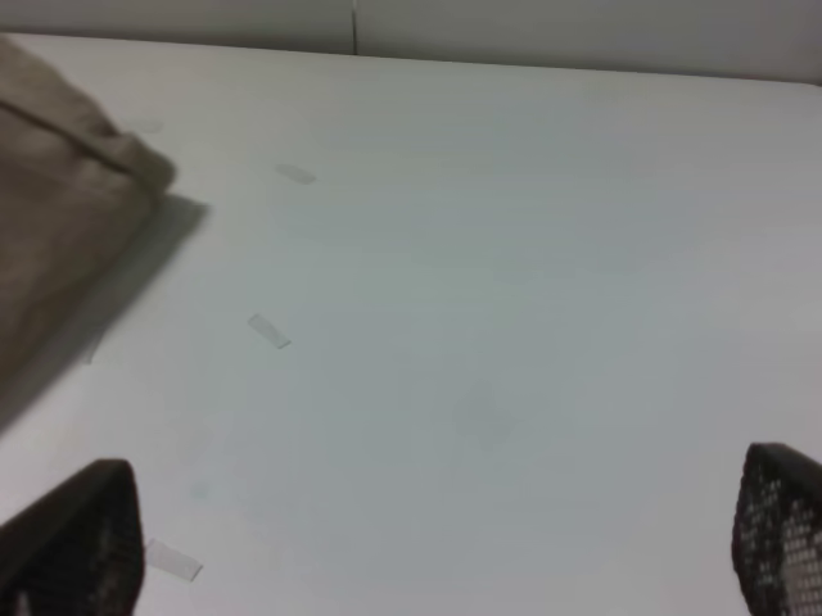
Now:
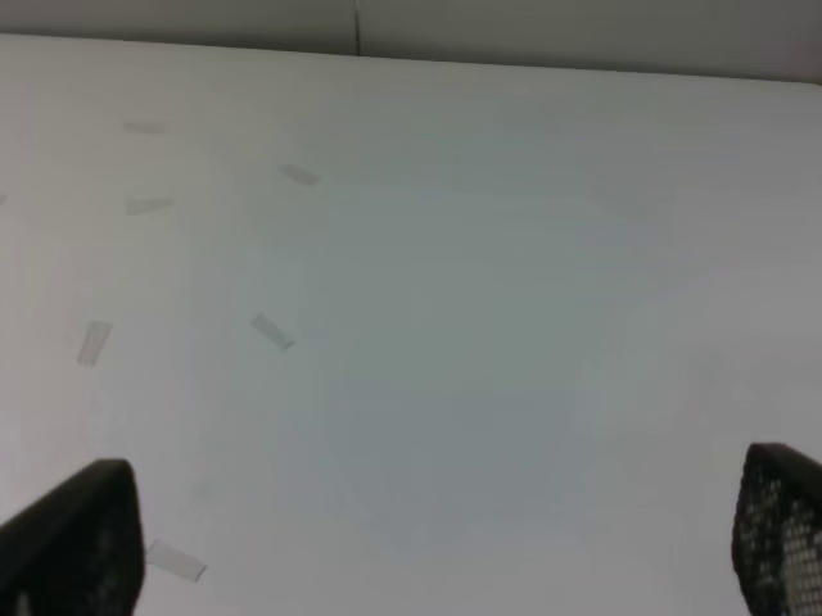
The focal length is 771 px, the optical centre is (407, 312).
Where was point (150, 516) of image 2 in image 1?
[146, 516]
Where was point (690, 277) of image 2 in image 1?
[688, 277]
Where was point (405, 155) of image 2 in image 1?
[403, 155]
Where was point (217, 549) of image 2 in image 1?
[213, 550]
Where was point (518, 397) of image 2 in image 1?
[516, 396]
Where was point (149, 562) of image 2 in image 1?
[148, 562]
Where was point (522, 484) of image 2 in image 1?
[519, 484]
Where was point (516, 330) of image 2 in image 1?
[514, 330]
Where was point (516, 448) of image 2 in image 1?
[514, 448]
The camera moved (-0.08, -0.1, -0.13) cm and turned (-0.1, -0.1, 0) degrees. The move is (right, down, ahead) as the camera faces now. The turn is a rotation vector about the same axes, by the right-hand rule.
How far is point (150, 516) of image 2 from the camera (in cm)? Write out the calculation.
Same point in image 1: (146, 516)
Lens distortion: small
With the camera's turn undone = (146, 516) rotated by (0.1, 0.1, 0) degrees = (148, 514)
Parallax in x = 148 - 150 = -2 px, too small to triangulate
Estimated depth: about 38.0 cm
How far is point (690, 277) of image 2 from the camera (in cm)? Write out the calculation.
Same point in image 1: (688, 277)
Lens distortion: small
With the camera's turn undone = (688, 277) rotated by (0.1, 0.1, 0) degrees = (690, 276)
Parallax in y = 276 - 277 = -1 px, too small to triangulate
Estimated depth: about 50.2 cm
